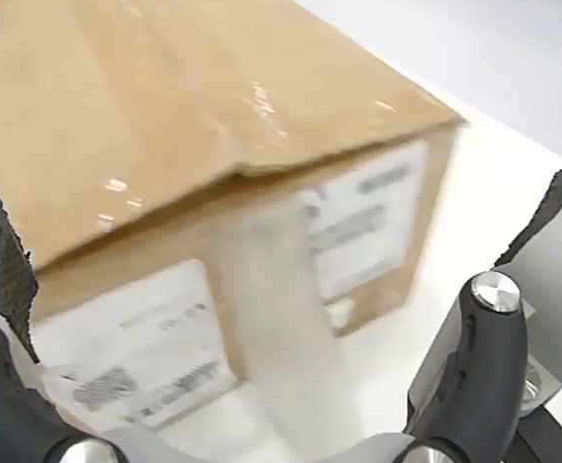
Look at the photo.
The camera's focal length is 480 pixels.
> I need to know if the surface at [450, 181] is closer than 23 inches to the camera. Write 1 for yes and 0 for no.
1
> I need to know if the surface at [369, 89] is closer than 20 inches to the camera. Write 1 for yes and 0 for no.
1
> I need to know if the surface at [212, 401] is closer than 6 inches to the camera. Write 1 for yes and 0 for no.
0
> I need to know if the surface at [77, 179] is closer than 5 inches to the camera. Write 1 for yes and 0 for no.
0
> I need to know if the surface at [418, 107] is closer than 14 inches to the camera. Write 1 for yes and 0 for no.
1
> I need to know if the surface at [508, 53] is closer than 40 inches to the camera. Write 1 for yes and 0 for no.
0
